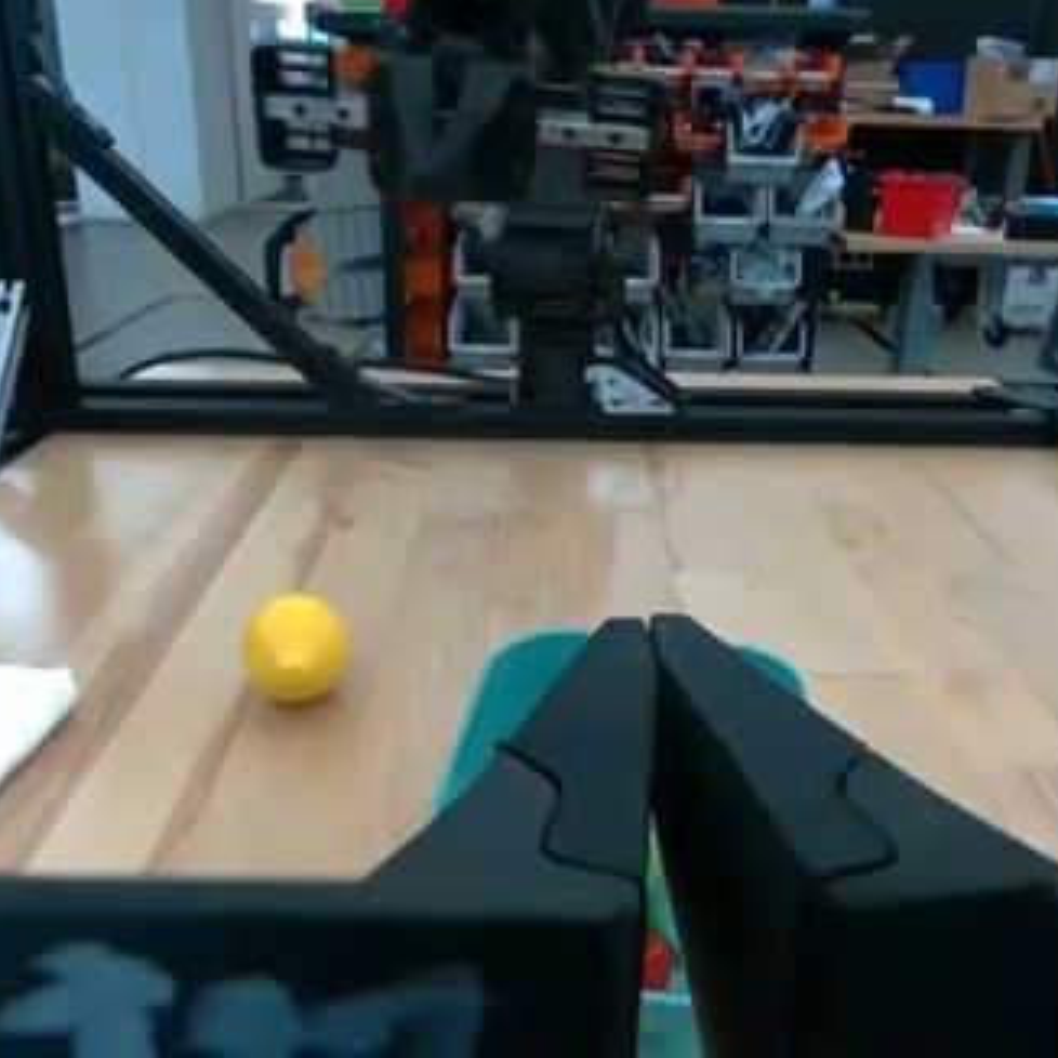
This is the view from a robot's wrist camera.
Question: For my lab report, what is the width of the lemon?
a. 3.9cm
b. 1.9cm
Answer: a. 3.9cm

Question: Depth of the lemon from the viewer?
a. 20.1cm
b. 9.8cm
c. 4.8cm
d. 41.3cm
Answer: d. 41.3cm

